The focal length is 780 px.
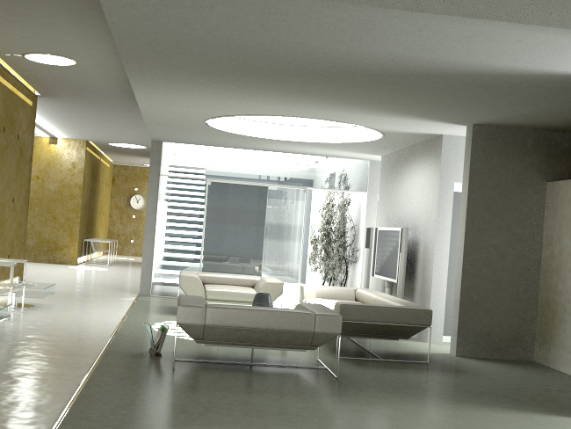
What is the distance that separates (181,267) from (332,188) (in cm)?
303

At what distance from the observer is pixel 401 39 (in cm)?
554

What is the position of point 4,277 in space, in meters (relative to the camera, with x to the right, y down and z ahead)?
(-4.37, 0.98, 12.06)

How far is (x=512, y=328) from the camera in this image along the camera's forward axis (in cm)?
912

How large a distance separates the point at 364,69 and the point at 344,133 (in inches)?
200

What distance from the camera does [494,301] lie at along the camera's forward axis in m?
9.09

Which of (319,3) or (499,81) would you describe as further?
(499,81)

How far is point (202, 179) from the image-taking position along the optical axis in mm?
13667

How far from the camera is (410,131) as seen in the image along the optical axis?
10.1 m

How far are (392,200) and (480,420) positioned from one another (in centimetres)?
680

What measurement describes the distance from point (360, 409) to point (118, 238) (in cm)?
2342

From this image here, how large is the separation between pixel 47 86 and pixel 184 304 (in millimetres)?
6866

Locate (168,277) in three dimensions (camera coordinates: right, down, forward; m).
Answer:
(-2.05, 1.10, 13.57)

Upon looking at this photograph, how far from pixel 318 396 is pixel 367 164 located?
8.35m

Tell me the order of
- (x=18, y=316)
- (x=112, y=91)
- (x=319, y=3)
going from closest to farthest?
(x=319, y=3) → (x=18, y=316) → (x=112, y=91)

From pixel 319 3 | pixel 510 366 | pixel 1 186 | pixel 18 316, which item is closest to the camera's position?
pixel 319 3

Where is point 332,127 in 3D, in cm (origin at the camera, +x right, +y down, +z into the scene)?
(71, -131, 1185)

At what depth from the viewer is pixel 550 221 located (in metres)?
9.03

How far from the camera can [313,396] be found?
6.15 meters

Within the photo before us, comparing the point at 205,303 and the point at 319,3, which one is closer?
the point at 319,3

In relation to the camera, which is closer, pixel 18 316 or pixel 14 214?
pixel 18 316

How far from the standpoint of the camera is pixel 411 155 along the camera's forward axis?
11.5 meters

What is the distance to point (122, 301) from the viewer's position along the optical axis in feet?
39.8
